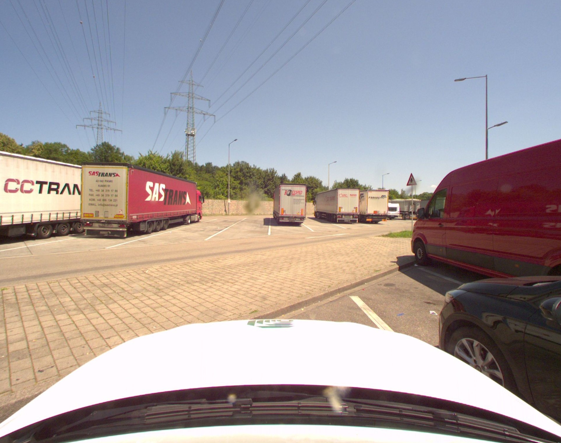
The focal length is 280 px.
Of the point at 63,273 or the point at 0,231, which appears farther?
the point at 0,231

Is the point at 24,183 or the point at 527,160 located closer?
the point at 527,160

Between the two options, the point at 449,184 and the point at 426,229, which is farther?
the point at 426,229

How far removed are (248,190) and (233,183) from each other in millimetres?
3027

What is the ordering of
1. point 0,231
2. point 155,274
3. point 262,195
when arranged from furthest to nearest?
point 262,195, point 0,231, point 155,274

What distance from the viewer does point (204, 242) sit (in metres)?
14.2

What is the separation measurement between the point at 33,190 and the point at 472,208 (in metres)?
17.5

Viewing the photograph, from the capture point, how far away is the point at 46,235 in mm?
14090

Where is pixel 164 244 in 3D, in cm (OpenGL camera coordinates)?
(-570, -110, -1359)

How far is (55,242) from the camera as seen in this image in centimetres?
1333

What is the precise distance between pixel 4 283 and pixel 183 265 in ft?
12.0

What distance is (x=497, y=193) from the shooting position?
530cm

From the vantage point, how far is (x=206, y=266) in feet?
23.2

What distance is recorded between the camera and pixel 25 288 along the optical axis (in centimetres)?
489

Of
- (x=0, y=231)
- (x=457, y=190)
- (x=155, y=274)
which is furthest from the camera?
(x=0, y=231)

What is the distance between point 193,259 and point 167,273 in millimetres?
2353

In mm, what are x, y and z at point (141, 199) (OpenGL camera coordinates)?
(-8237, 1312, -16335)

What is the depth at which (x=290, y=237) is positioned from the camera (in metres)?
16.8

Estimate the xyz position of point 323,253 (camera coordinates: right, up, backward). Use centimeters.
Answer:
(138, -105, -946)

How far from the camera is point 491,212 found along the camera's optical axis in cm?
542

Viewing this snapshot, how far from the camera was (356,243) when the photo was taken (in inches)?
493

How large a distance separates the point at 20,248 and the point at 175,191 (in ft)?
37.2

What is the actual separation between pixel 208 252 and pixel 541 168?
9004 mm
